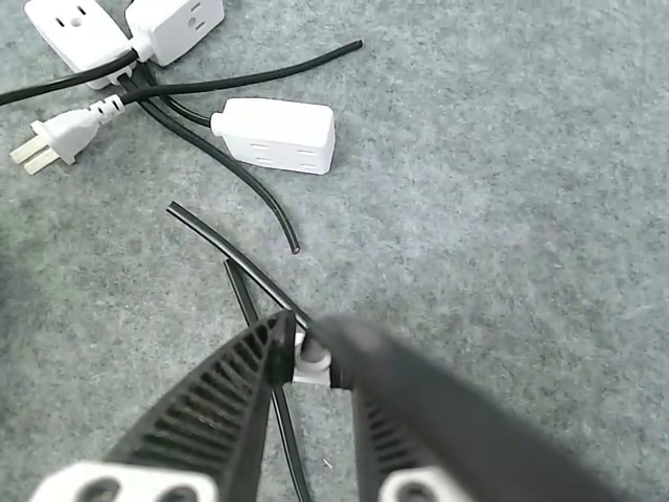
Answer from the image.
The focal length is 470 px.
[request] Report the depth value at the long socket at (277, 137). Use millimetres. Roughly is fine.
[reply] 213
[request] Teleop here, how wide is the long socket at (277, 137) so I can set the jaws? Use millimetres. Roughly is fine.
[reply] 33
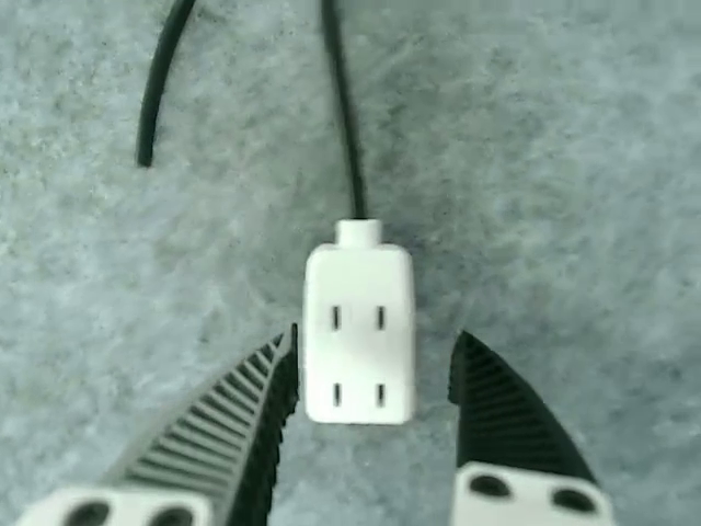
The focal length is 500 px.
[request] Report the depth value at the white outlet block at (359, 334). Use millimetres. Roughly is fine.
[reply] 123
[request] Teleop here, how wide is the white outlet block at (359, 334) so I can set the jaws? Use millimetres. Roughly is fine.
[reply] 28
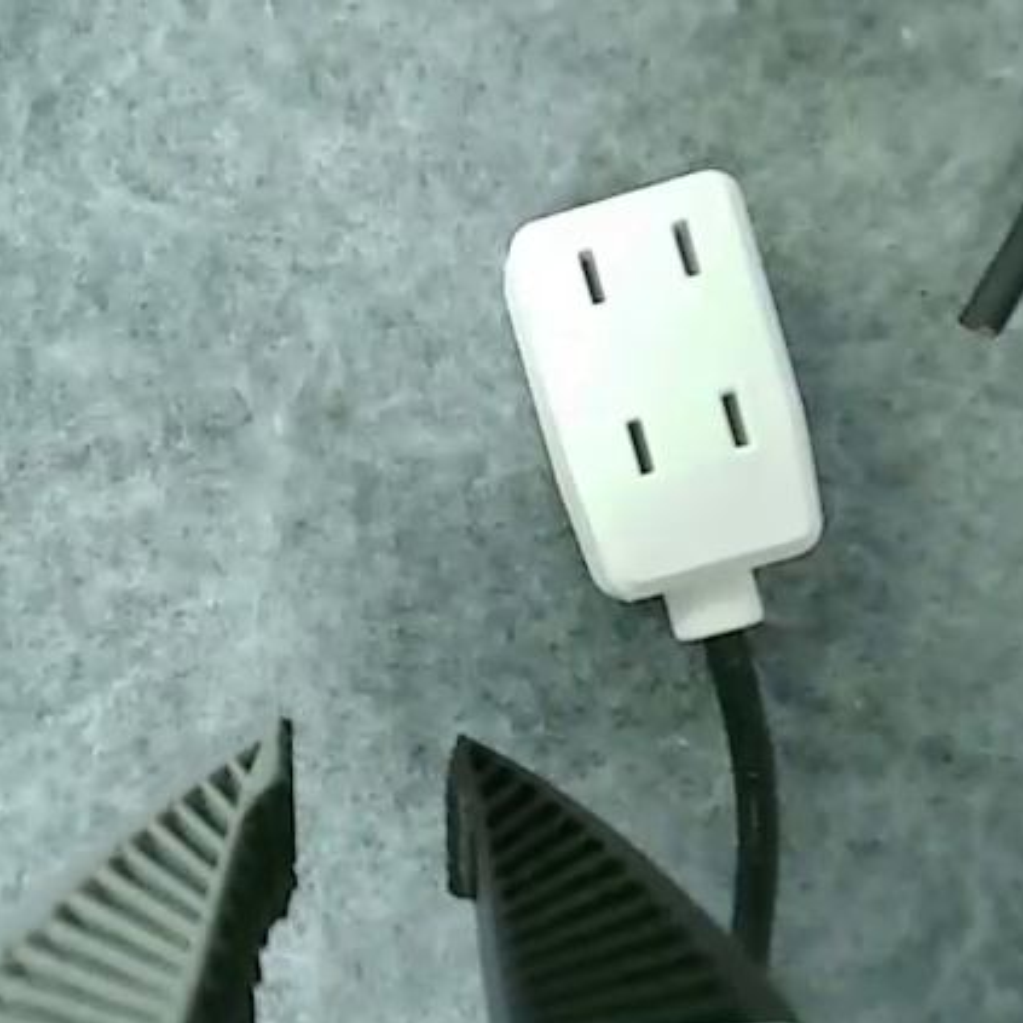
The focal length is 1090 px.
[request] Report the depth value at the white outlet socket at (661, 390). Use millimetres. Roughly is fine.
[reply] 123
[request] Teleop here, how wide is the white outlet socket at (661, 390) so I can set the jaws? Use millimetres. Roughly is fine.
[reply] 28
